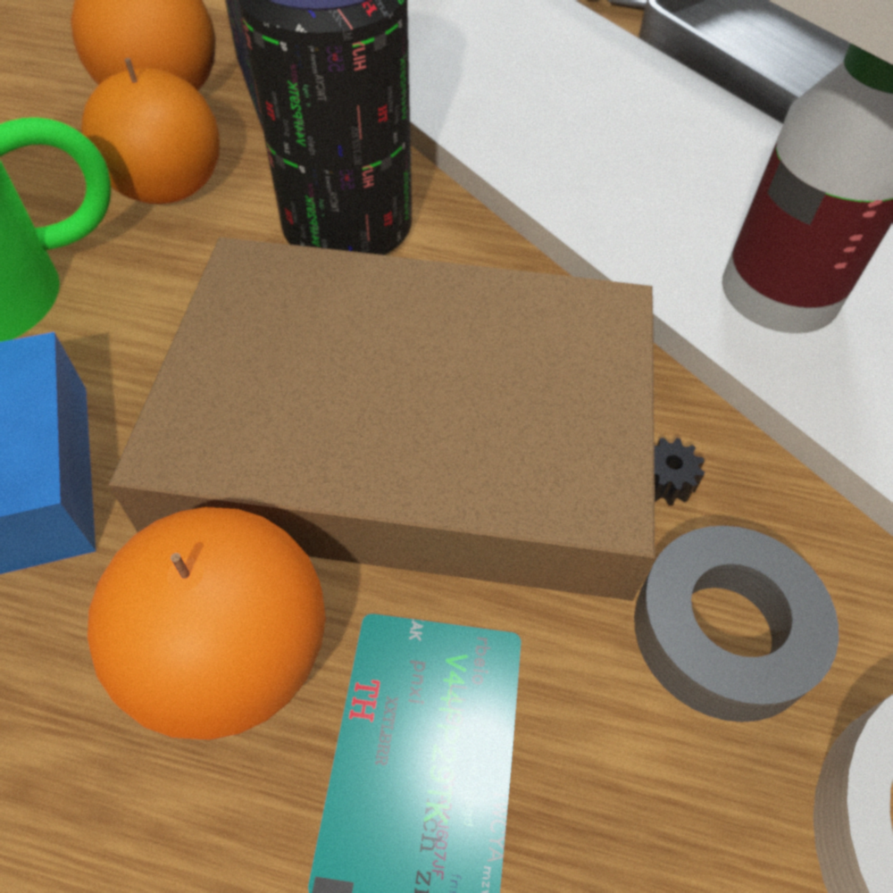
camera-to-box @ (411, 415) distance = 28 cm
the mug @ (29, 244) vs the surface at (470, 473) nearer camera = the surface at (470, 473)
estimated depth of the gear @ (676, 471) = 30 cm
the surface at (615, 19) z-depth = 50 cm
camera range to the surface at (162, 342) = 34 cm
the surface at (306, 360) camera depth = 29 cm
